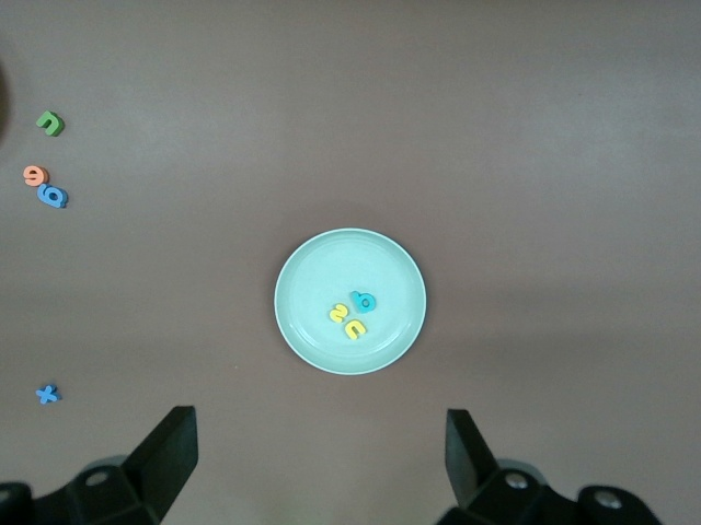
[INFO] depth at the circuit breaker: not in this picture
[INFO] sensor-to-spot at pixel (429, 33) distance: 20.6 in
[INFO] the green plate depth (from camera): 22.3 in
